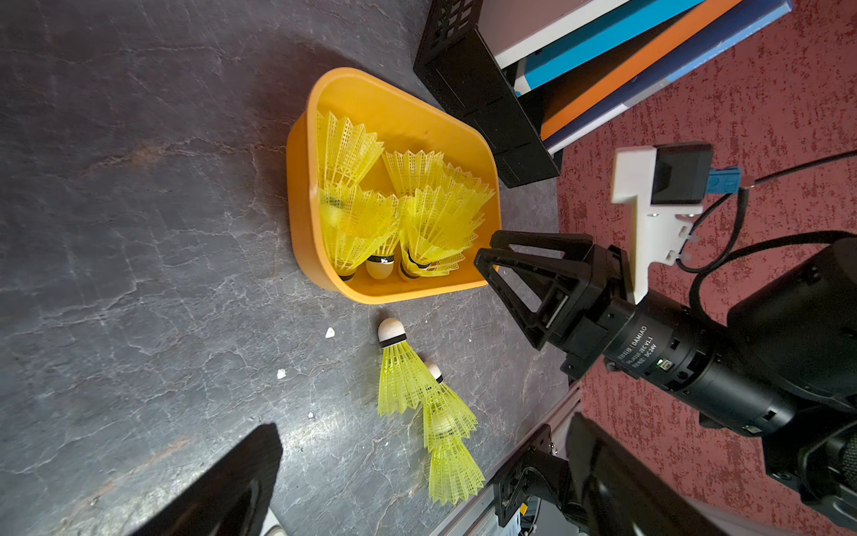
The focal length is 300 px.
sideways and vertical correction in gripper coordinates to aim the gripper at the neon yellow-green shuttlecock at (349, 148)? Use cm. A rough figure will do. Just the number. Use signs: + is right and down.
-6, -6
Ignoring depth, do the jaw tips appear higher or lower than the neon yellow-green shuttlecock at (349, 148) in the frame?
Lower.
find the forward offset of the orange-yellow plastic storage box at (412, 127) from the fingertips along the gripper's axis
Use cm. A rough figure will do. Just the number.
27
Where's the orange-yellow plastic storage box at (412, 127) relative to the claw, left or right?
left
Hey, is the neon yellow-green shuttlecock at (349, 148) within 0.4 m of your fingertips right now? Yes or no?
Yes.
